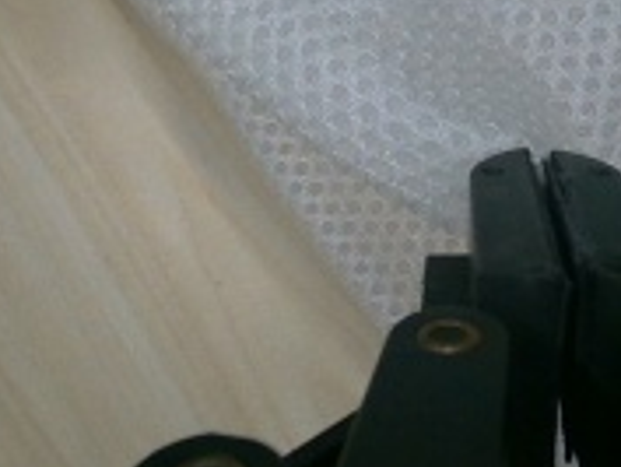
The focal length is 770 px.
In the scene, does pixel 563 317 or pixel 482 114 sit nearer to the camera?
pixel 563 317

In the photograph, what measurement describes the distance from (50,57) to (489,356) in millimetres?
138

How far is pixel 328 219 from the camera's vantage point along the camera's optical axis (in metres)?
0.141

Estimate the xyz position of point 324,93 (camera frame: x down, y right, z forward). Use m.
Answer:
(-0.022, 0.002, 0.120)

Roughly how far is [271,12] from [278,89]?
0.015 meters

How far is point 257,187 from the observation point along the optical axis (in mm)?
159

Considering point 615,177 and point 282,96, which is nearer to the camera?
point 615,177

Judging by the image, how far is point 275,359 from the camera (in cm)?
15.4

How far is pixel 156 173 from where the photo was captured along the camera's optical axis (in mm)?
165

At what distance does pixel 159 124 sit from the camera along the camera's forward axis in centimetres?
16.6

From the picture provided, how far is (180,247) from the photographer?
162 millimetres

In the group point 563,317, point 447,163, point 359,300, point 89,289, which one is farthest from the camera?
point 89,289

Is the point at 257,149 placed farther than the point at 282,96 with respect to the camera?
Yes

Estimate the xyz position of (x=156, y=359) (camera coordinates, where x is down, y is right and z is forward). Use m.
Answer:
(0.024, -0.029, 0.160)

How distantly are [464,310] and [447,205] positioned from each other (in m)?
0.039

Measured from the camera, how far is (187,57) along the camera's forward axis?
0.160 m

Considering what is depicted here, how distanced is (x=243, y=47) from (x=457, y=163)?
0.041 meters

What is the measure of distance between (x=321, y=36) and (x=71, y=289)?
0.253 ft

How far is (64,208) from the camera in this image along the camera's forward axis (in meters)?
0.169

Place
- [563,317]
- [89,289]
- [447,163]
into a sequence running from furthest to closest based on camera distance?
[89,289] → [447,163] → [563,317]

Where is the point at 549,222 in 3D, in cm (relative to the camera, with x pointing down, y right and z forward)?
(-0.1, 2.6, 8.2)

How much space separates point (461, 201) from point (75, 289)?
0.296ft

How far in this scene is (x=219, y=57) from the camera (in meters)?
0.132
